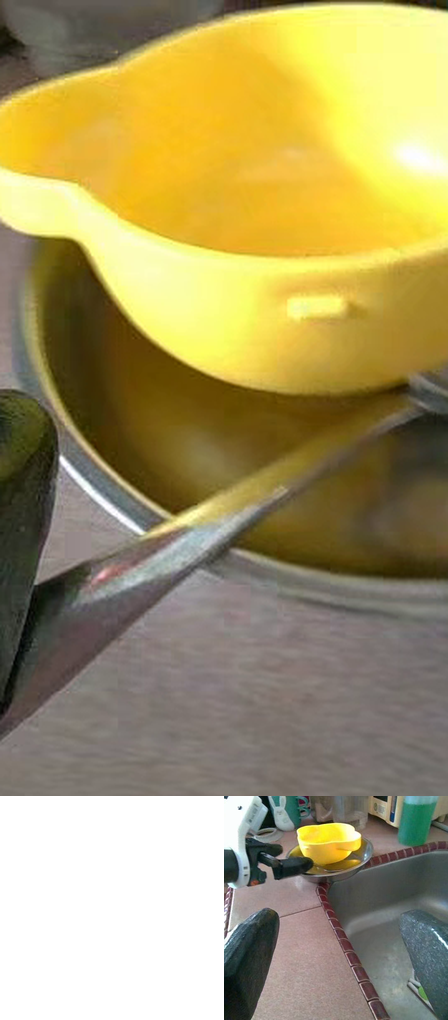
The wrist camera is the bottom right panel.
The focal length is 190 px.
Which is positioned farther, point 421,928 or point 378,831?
point 378,831

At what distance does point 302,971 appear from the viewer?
209 mm

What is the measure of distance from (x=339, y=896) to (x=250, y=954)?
1.014 feet

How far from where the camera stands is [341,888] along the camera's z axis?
364 mm

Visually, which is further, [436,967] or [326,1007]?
[326,1007]

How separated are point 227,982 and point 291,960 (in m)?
0.173

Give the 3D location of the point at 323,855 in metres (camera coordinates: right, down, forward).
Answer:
(-0.022, -0.091, 0.320)

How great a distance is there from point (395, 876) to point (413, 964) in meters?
0.346

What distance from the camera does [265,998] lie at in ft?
0.616

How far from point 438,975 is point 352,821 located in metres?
0.469

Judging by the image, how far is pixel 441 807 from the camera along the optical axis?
1.424 ft

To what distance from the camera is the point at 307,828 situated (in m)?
0.372

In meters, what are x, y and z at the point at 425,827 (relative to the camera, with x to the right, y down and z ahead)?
(0.177, -0.161, 0.378)

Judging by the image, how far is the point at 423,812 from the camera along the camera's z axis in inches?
14.09

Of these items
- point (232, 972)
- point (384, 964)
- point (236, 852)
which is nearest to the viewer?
point (232, 972)

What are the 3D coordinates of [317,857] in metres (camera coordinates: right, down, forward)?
(-0.032, -0.089, 0.325)

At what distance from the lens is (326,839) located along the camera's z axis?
38.1 centimetres

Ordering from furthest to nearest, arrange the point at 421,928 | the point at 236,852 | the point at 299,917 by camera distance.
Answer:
1. the point at 299,917
2. the point at 236,852
3. the point at 421,928

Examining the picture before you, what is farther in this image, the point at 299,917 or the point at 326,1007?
the point at 299,917

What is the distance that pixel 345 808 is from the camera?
1.509 feet

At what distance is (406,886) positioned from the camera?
0.439 meters

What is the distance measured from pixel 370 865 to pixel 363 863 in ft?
0.211

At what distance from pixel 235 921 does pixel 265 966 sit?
0.768 ft
